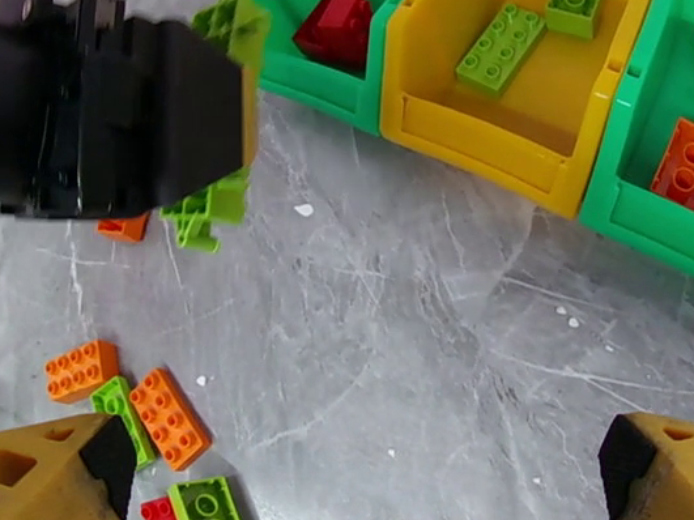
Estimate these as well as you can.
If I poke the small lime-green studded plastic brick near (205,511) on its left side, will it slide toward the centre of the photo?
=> yes
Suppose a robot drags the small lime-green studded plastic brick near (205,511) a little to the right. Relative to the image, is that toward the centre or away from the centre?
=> toward the centre
